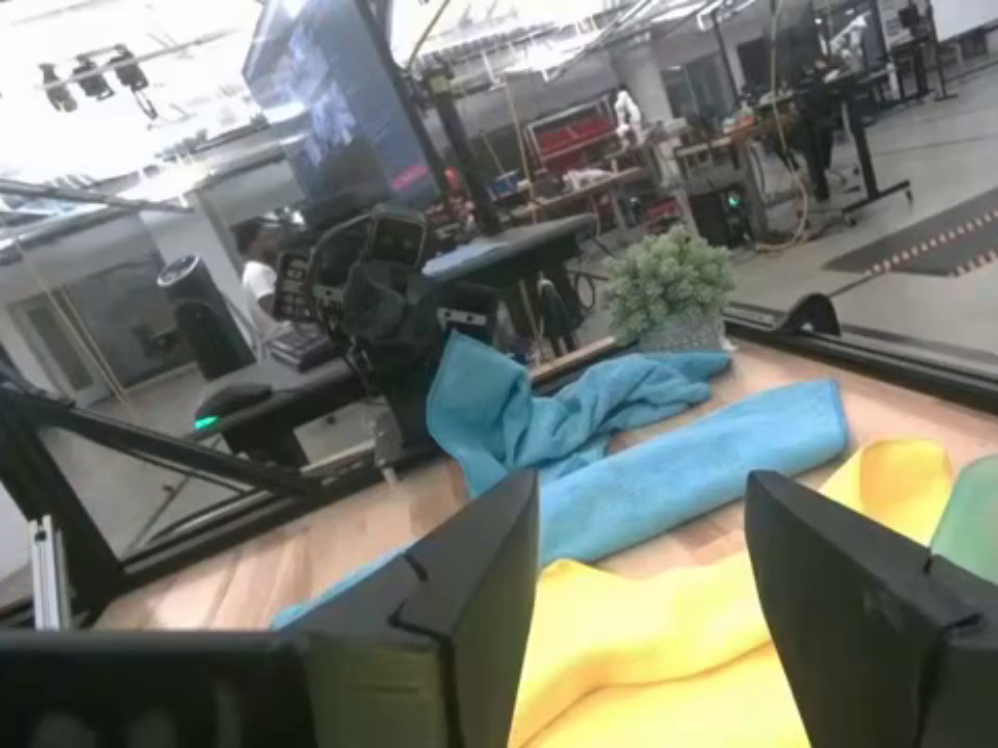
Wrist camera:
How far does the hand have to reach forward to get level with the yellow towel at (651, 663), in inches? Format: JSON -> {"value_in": 6.5}
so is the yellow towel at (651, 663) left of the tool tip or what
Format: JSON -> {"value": false}
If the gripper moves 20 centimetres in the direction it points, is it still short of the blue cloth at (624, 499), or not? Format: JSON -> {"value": true}
